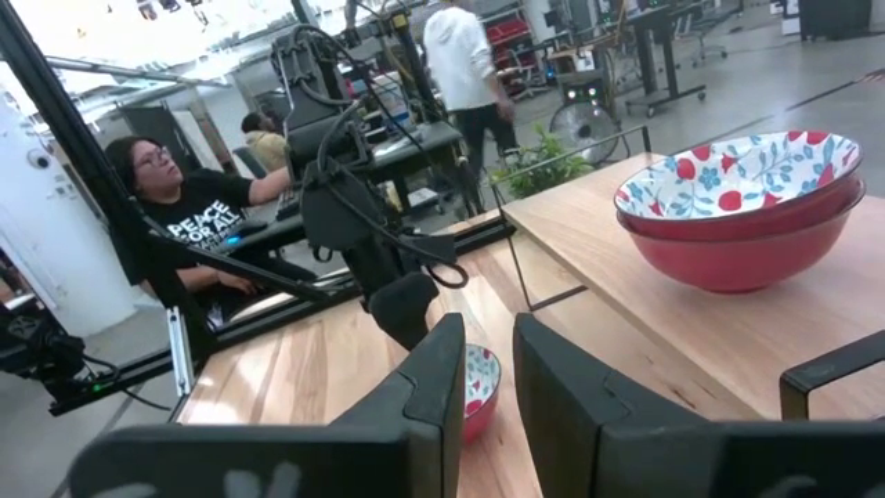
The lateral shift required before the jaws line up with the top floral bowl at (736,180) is 18.5 centimetres right.
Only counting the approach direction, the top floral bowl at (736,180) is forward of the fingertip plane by 20.1 centimetres.
